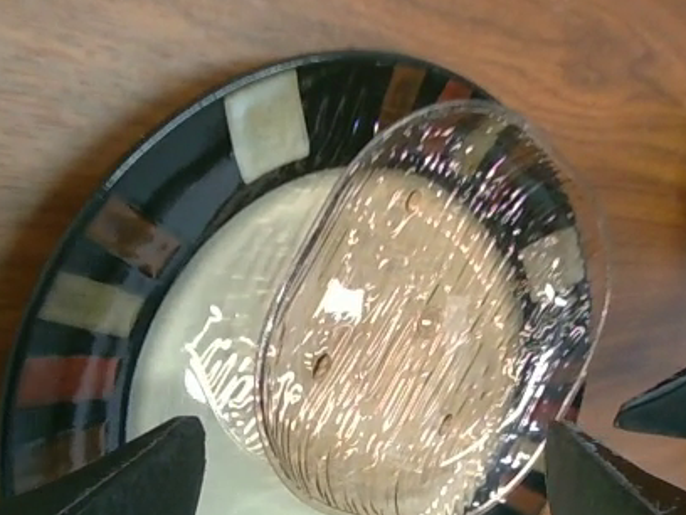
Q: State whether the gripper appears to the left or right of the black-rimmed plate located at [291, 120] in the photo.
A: right
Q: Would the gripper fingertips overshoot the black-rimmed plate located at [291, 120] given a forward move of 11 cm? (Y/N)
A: Y
